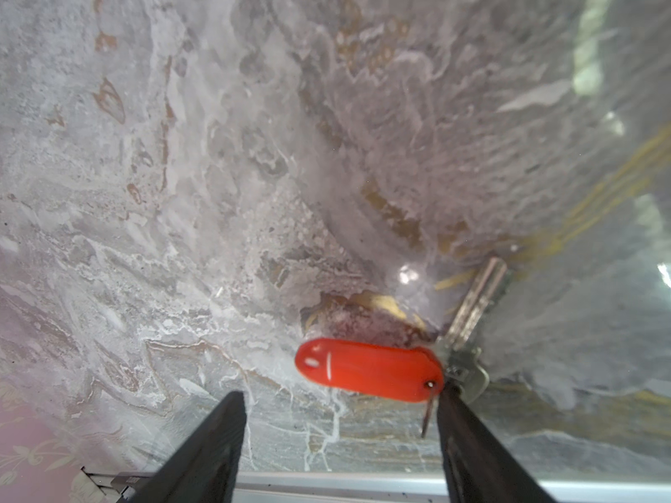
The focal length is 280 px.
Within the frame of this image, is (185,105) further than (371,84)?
Yes

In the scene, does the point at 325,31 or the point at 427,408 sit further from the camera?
the point at 427,408

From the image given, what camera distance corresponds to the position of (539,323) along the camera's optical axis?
75mm

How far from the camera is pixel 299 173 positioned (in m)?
0.09

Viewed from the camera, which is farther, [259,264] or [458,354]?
[259,264]

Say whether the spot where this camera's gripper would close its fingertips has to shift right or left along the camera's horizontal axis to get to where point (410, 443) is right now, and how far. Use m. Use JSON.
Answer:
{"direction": "right", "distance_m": 0.031}

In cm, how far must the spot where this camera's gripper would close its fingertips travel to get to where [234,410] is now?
3.2

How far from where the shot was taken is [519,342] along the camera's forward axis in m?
0.08

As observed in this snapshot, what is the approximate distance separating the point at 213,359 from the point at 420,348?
0.380ft

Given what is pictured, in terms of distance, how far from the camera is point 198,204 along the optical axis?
110mm

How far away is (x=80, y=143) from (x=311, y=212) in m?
0.12

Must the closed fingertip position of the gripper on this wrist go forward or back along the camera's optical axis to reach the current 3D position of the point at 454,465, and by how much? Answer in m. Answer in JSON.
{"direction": "back", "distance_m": 0.021}

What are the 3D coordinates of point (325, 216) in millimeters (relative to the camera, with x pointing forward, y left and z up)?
(88, 3, 10)

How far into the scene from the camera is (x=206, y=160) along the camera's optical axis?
0.10 metres

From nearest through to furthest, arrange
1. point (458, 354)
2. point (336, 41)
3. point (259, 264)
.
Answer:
point (336, 41) < point (458, 354) < point (259, 264)

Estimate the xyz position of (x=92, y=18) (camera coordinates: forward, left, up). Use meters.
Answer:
(0.094, 0.082, 0.073)

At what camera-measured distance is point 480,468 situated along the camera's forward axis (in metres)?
0.06

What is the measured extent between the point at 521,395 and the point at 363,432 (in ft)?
0.23

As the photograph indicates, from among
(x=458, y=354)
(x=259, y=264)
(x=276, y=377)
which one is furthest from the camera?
(x=276, y=377)

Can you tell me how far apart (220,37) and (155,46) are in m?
0.03

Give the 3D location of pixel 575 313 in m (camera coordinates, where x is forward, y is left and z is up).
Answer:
(0.071, -0.060, -0.015)

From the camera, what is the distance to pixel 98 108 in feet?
0.36

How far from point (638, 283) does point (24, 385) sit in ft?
2.16

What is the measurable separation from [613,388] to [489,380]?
1.15 inches

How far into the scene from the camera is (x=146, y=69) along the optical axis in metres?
0.09

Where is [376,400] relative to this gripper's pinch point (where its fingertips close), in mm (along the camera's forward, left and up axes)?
(19, -17, -8)

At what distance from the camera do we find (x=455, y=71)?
0.06m
